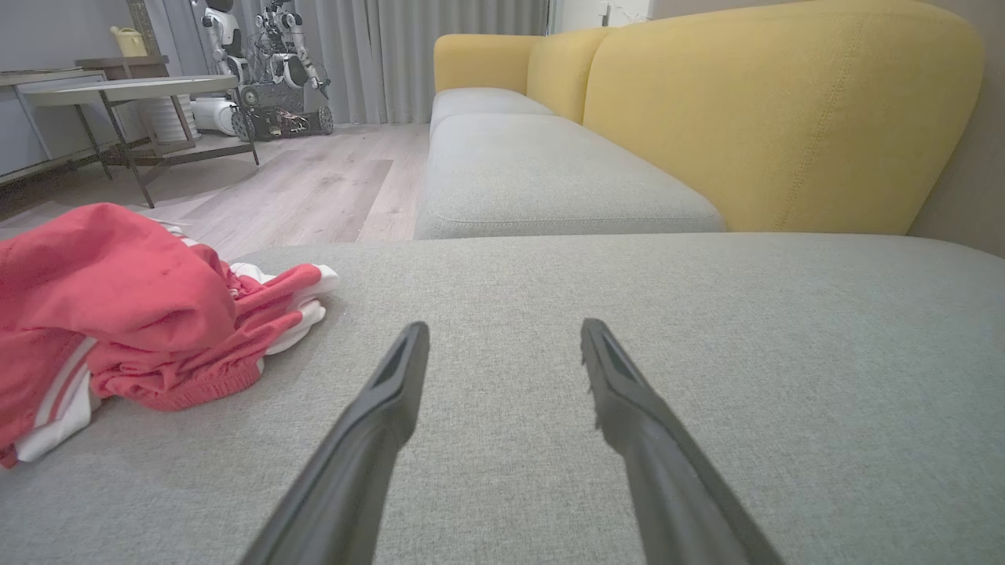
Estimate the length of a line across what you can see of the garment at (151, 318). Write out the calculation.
Physical span ~ 13.5 cm
Endpoints: (115, 206), (181, 408)
Apparent span = sqrt((181 - 115)**2 + (408 - 206)**2) = 213 px
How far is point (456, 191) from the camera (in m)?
0.693
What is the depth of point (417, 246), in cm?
45.6
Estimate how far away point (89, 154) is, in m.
1.862
